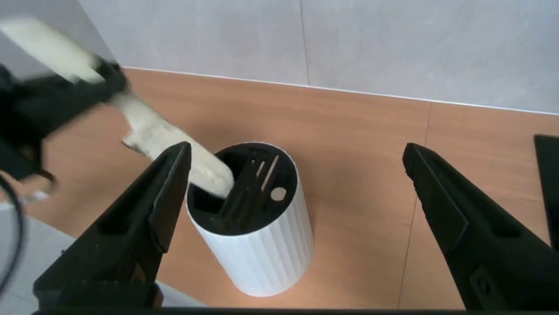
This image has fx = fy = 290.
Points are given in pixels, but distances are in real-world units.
The estimated distance from point column 110, row 300 to point column 376, row 258 is 0.458 m.
In this image, the depth of point column 314, row 140 is roughly 0.652 m.
In this image, the depth of point column 149, row 235 is roughly 0.081 m.
